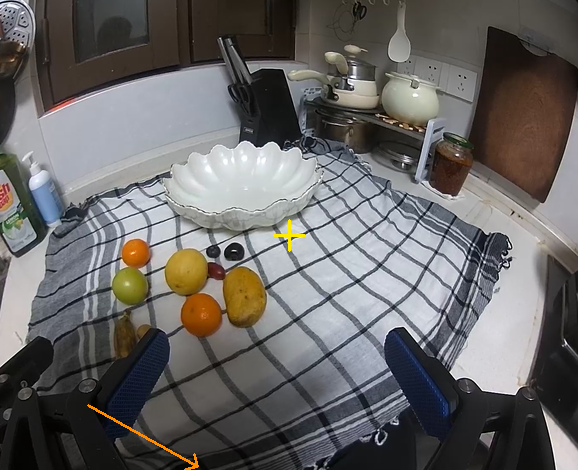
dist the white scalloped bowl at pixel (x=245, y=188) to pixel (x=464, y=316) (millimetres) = 456
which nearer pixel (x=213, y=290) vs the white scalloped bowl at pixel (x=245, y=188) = pixel (x=213, y=290)
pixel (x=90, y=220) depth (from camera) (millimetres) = 438
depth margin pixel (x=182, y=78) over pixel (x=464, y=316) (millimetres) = 238
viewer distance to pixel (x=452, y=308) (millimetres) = 305
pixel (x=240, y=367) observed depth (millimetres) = 244
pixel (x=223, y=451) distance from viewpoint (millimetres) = 176
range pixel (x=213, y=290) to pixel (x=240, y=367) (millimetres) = 113
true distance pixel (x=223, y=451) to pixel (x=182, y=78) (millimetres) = 716
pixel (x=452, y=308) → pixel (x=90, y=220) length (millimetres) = 677
